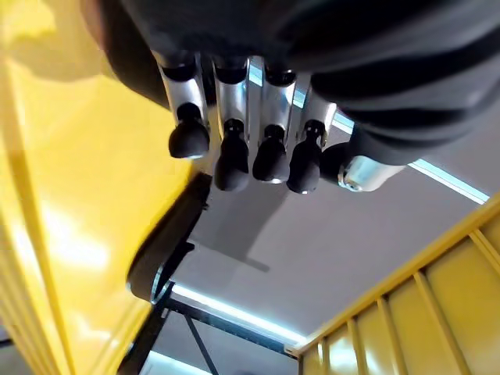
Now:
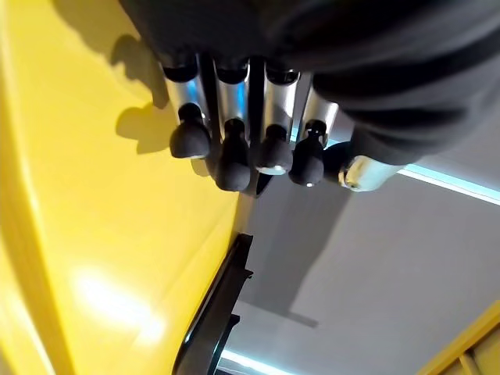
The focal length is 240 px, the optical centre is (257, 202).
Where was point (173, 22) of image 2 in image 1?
on the gripper
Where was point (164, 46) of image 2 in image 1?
on the gripper
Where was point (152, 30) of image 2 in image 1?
on the gripper
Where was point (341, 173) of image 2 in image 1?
on the gripper
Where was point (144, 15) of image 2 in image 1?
on the gripper
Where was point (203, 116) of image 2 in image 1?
on the gripper
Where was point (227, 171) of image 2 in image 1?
on the gripper
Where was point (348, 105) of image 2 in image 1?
on the gripper
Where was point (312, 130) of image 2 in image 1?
on the gripper
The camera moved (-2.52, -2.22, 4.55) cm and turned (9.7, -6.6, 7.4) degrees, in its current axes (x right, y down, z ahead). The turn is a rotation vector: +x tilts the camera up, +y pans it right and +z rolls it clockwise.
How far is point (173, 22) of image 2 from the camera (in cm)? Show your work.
In image 1: it moves with the camera, so can't triangulate
Depth by eye ≈ 6.4 cm
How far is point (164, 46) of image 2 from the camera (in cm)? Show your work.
In image 1: it moves with the camera, so can't triangulate
Depth by eye ≈ 7.5 cm
